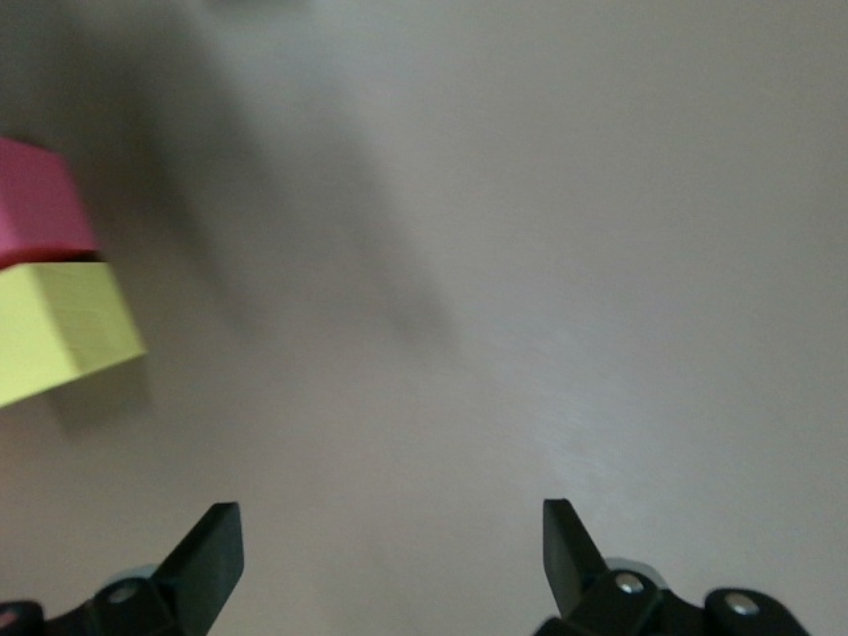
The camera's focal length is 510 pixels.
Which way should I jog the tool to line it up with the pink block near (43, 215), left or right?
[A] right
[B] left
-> B
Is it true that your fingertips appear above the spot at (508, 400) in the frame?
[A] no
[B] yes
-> A
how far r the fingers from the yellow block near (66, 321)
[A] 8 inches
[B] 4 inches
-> A
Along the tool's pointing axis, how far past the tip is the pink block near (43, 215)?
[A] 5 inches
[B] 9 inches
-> A
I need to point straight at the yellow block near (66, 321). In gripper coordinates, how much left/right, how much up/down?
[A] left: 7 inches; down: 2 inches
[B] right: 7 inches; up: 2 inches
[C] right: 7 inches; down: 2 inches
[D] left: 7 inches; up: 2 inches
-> D
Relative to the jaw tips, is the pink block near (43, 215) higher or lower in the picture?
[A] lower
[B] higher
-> B
